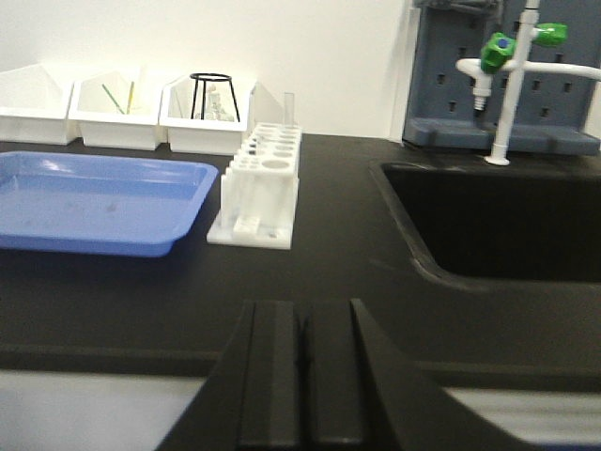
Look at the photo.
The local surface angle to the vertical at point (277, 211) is 7 degrees.
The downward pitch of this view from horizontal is 25 degrees.
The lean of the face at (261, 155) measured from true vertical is 88 degrees.
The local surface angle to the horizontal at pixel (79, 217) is 0 degrees.
